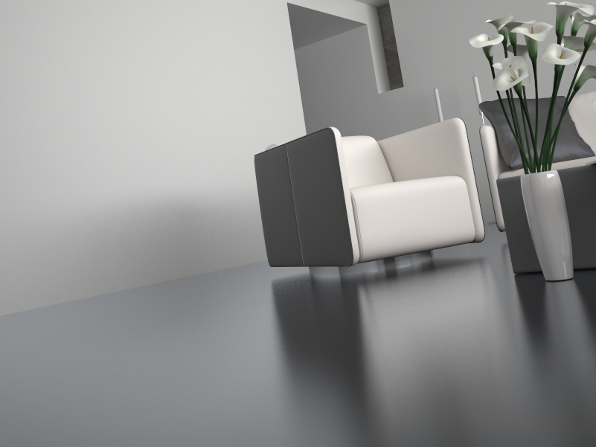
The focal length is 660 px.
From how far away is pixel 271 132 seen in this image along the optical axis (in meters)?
5.44

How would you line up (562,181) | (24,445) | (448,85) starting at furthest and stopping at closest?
(448,85), (562,181), (24,445)

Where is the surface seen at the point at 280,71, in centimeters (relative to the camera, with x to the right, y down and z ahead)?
(-15, -133, 564)

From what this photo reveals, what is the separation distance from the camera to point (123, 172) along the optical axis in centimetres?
421

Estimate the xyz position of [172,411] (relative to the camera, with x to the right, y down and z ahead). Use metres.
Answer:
(-0.20, 0.30, 1.10)

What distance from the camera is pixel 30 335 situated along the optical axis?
8.02 feet

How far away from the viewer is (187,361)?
152 centimetres

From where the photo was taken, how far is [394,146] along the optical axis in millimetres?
3612

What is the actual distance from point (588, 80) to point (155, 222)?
390 cm

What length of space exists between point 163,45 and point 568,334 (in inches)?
155

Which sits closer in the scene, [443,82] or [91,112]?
[91,112]

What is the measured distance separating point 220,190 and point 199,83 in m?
0.82

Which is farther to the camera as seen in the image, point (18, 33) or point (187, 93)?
point (187, 93)

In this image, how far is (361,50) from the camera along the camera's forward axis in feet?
23.0

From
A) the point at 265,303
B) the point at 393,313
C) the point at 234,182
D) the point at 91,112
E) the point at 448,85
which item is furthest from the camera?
the point at 448,85

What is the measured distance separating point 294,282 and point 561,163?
163cm

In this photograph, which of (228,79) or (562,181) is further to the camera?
(228,79)

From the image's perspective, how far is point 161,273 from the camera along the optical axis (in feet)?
14.4

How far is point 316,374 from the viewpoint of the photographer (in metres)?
1.22

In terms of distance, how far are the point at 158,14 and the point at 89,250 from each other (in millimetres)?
1787

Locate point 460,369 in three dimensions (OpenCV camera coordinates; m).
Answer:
(0.26, 0.23, 1.11)

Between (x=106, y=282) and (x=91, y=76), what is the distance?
1.30 m

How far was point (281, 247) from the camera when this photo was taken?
3413 millimetres
